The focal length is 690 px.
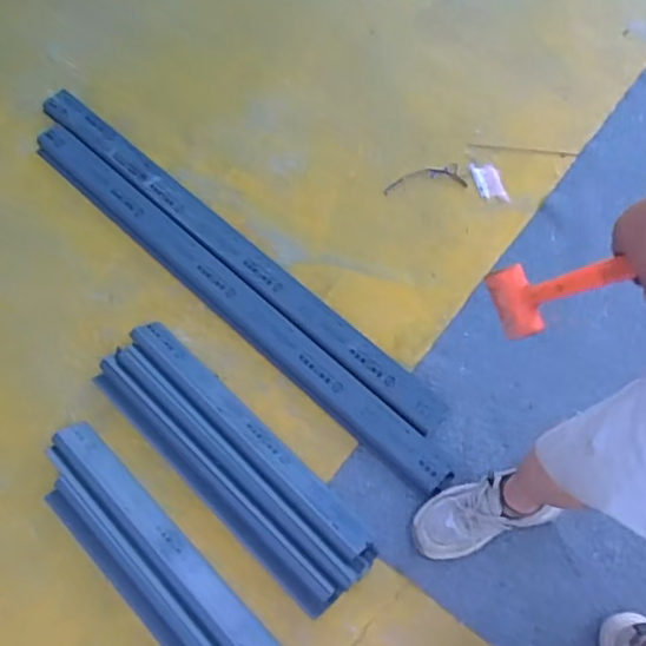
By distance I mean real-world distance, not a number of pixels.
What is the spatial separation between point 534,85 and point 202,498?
1247mm

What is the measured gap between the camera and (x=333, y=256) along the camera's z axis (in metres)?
1.49

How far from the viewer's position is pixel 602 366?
1310 millimetres

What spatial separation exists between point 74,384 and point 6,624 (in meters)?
0.44

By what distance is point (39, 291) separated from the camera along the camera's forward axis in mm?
1388

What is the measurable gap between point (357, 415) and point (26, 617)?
670 millimetres

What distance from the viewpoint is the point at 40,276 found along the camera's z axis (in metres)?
1.39

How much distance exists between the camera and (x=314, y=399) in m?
1.33

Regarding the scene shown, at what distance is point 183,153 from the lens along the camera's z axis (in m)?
1.62

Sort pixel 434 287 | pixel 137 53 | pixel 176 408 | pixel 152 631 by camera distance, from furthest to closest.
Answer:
pixel 137 53 > pixel 434 287 > pixel 176 408 > pixel 152 631

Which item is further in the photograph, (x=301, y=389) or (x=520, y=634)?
(x=301, y=389)

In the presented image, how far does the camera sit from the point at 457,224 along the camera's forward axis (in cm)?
152.7

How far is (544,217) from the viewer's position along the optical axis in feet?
4.86

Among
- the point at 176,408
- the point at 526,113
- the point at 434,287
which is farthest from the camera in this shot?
the point at 526,113

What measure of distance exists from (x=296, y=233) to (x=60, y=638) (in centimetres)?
90.0

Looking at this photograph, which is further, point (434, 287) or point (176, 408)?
point (434, 287)

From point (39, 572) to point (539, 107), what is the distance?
1463 millimetres

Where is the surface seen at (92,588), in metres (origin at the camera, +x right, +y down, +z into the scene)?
(-0.402, 0.464, 1.198)

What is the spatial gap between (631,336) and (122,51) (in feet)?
5.40

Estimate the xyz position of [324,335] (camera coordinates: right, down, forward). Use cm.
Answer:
(0.4, 2.5, 137.0)

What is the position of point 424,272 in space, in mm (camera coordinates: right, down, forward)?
(219, -108, 1474)

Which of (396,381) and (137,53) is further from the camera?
(137,53)

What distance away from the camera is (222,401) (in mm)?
1321
